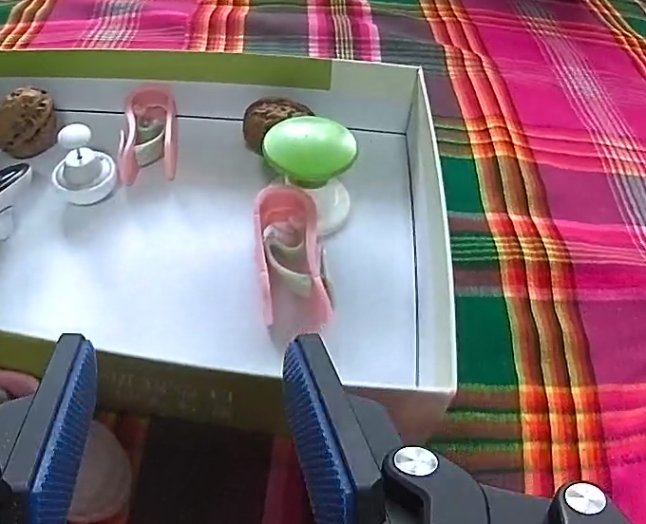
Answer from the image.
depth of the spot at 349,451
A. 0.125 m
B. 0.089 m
B. 0.089 m

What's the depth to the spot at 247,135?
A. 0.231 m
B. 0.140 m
A. 0.231 m

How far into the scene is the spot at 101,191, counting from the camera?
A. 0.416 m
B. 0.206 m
B. 0.206 m

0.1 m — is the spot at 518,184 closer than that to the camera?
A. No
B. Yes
A. No

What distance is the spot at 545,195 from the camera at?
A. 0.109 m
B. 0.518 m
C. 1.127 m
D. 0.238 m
D. 0.238 m

